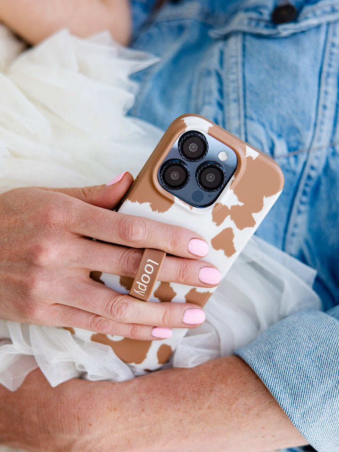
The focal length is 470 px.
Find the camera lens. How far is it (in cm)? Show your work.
Location: (193, 146)
Opposite edges: (187, 132), (198, 160)
Size in the image = √((198 − 187)² + (160 − 132)²) = 30 px
Real size ≈ 1.7 cm
Depth = focal length × real size / size in the image = 470 × 1.7 / 30 = 26.6 cm
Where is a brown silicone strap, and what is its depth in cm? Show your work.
Location: (147, 274)
Opposite edges: (138, 297), (156, 249)
Size in the image = √((156 − 138)² + (297 − 249)²) = 51 px
Real size ≈ 2.9 cm
Depth = focal length × real size / size in the image = 470 × 2.9 / 51 = 26.7 cm
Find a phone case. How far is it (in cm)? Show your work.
Location: (205, 221)
Opposite edges: (123, 359), (241, 141)
Size in the image = √((241 − 123)² + (359 − 141)²) = 248 px
Real size ≈ 14.6 cm
Depth = focal length × real size / size in the image = 470 × 14.6 / 248 = 27.7 cm
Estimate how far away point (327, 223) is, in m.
0.34
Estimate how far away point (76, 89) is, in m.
0.33
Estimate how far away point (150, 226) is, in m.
0.26
